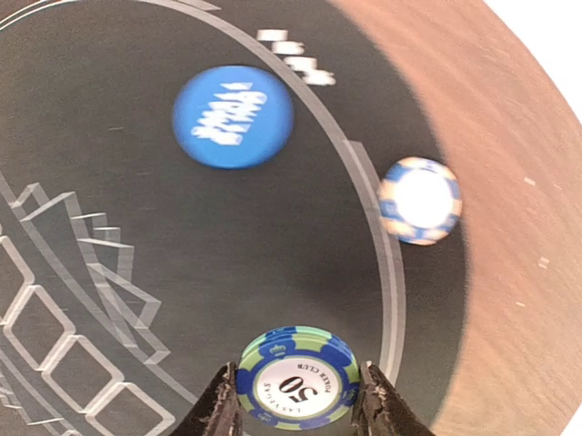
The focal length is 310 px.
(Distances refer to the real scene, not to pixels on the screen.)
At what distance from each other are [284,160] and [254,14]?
80 mm

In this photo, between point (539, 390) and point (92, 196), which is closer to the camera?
point (92, 196)

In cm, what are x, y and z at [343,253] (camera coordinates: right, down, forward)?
(2.2, 1.8, 14.4)

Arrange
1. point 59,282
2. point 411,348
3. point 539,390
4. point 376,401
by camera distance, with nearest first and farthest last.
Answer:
point 376,401
point 59,282
point 411,348
point 539,390

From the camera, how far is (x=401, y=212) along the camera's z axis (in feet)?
0.463

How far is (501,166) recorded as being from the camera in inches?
6.30

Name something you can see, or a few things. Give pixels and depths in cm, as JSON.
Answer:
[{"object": "white-blue chip", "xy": [420, 202], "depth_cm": 14.2}, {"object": "blue button", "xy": [233, 116], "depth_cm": 13.2}]

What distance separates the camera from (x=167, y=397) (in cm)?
13.3

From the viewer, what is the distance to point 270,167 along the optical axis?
0.138 metres

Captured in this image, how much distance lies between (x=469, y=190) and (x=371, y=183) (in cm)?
6.3

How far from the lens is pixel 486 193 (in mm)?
158

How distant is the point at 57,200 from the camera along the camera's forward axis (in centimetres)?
12.3

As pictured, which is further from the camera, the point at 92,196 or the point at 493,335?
the point at 493,335

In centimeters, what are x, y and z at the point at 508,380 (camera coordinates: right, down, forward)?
(15.6, 12.1, 16.6)

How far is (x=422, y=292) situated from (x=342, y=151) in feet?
0.275

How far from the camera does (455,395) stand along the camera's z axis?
158 mm

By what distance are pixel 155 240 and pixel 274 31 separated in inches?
4.64

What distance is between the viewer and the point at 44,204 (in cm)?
12.2
